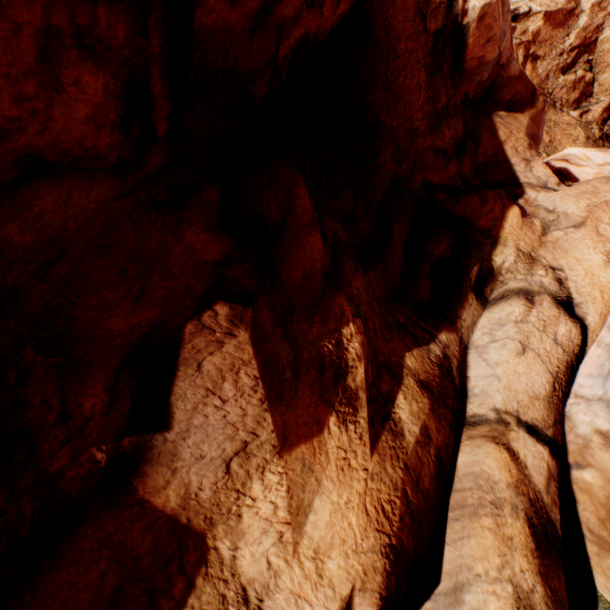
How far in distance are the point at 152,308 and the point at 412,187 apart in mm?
5378

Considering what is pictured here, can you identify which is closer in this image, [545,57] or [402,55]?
[402,55]

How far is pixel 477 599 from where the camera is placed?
307 centimetres

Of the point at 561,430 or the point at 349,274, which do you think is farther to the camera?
the point at 561,430

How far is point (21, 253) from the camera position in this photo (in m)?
2.34

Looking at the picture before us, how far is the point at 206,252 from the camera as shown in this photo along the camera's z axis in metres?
2.96

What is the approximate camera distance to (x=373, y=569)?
2.87m

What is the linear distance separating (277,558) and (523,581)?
267 cm

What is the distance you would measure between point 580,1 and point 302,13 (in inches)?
937

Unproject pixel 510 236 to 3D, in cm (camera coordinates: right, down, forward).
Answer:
(398, -132, 591)

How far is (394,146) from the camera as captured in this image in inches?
235

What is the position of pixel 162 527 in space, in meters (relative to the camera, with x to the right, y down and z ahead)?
(-1.20, 1.87, 2.56)

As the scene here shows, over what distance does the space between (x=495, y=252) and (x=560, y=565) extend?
457cm

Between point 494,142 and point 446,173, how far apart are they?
6.46ft

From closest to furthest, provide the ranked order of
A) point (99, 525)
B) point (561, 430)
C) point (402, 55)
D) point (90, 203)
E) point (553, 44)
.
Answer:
point (99, 525) < point (90, 203) < point (561, 430) < point (402, 55) < point (553, 44)

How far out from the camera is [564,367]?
4.83 metres

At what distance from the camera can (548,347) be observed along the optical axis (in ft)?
15.9

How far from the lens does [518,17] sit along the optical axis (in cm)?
1678

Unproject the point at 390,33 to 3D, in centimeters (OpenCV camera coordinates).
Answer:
(157, -498, 561)

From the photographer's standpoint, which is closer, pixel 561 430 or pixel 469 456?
pixel 469 456

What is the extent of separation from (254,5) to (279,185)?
1669 millimetres

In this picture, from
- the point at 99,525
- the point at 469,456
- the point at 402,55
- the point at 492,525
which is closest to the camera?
the point at 99,525

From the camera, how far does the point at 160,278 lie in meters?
2.67
